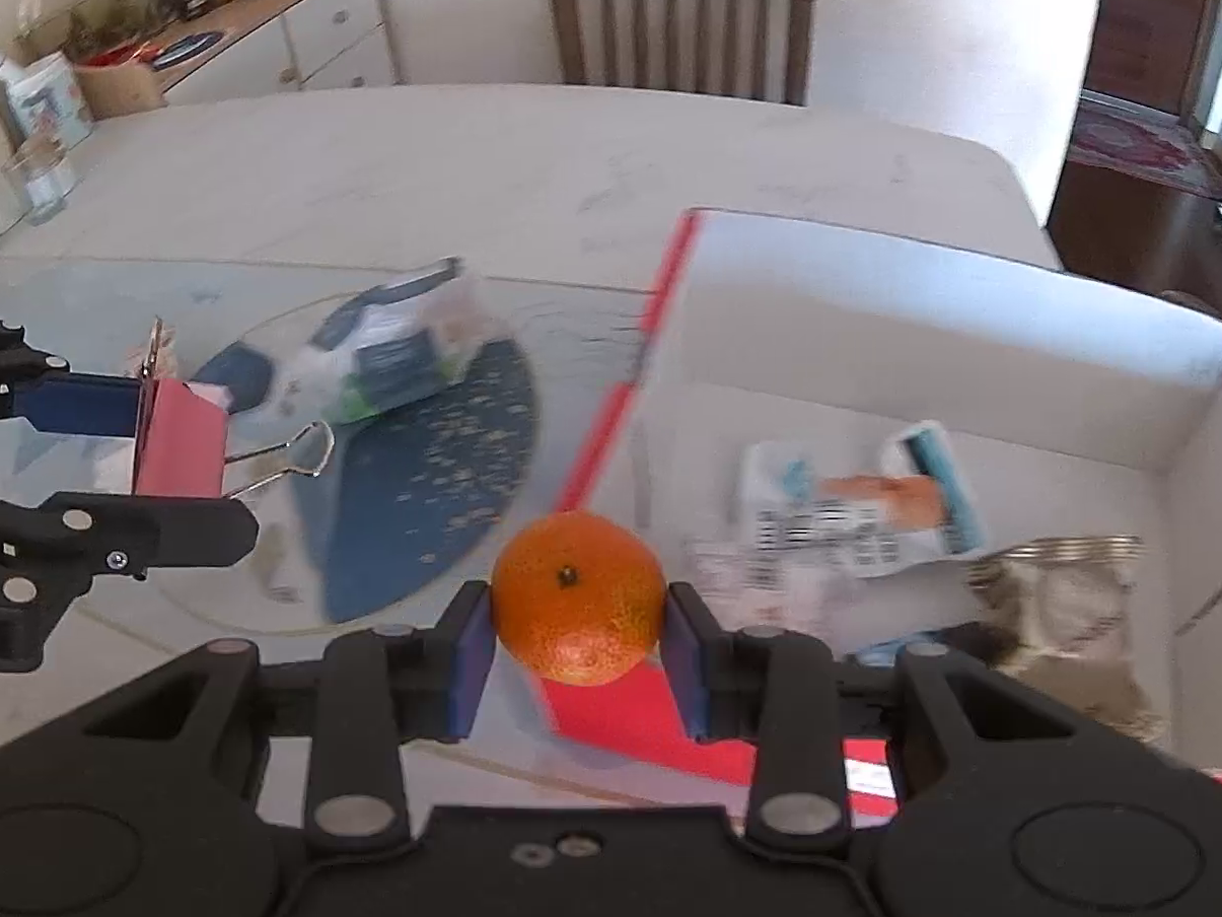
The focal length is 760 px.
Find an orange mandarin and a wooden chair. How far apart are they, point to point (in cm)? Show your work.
Orange mandarin: pixel (577, 600), depth ~ 13.3 cm
Wooden chair: pixel (681, 19), depth ~ 114.2 cm
Gap across the image ~ 73.3 cm
Depth gap = 114.2 - 13.3 = 100.9 cm
Straight-line distance = sqrt(gap across the image**2 + depth gap**2) = sqrt(73.3**2 + 100.9**2) = 124.7 cm
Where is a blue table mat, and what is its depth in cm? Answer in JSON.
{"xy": [435, 501], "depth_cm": 36.9}
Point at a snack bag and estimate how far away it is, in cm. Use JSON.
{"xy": [394, 349], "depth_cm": 38.6}
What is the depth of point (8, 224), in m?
0.661
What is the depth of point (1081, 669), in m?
0.234
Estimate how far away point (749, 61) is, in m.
1.131
